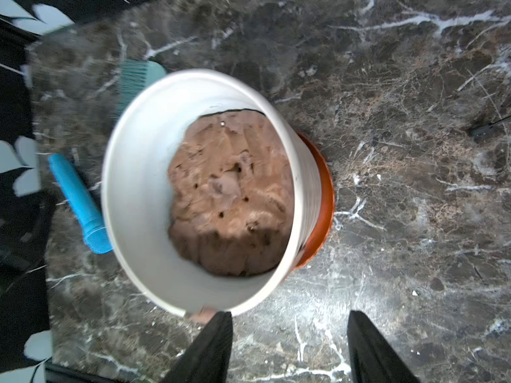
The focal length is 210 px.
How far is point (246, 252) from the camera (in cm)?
24.3
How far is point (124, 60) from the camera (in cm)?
42.0
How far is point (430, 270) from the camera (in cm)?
29.0
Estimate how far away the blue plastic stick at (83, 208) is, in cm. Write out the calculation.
Real size ≈ 23.1 cm
Edges: (58, 154), (104, 253)
Size in pixels = √((104 - 58)² + (253 - 154)²) = 109 px
Depth = focal length · real size / size in pixels = 210 · 23.1 / 109 = 44.5 cm
